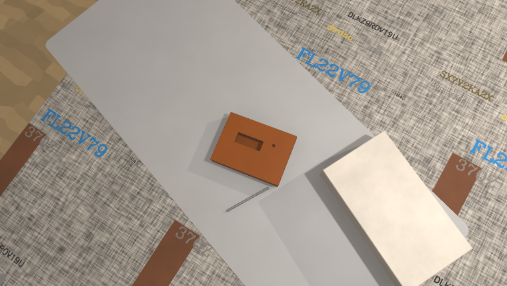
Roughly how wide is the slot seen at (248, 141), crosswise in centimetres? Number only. 1.6
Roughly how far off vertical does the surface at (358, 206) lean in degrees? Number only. 90
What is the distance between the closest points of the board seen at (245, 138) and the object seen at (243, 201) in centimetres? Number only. 0.5
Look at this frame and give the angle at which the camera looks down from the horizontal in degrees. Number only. 75
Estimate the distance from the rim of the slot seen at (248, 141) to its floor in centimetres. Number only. 1.3
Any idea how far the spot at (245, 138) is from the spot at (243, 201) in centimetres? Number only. 9.2
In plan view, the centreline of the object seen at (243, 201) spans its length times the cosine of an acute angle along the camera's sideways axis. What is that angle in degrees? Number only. 28
